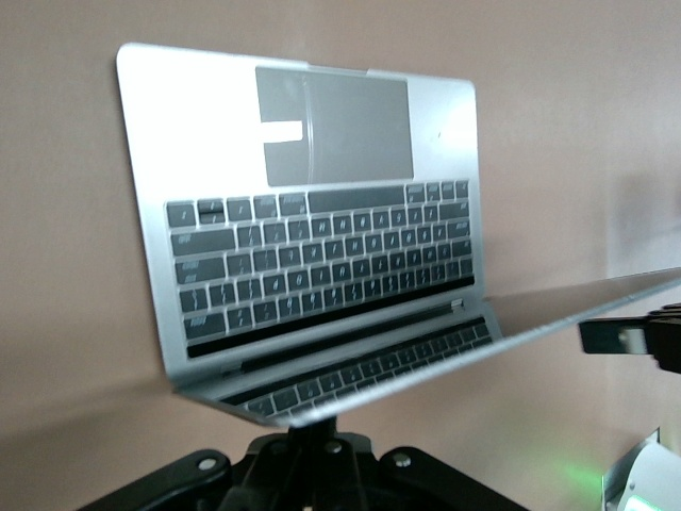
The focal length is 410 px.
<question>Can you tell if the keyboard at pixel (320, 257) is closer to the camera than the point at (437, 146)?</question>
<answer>Yes</answer>
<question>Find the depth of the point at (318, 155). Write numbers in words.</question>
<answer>Three hundred nine millimetres</answer>
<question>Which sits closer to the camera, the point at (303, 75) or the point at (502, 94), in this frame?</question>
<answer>The point at (303, 75)</answer>
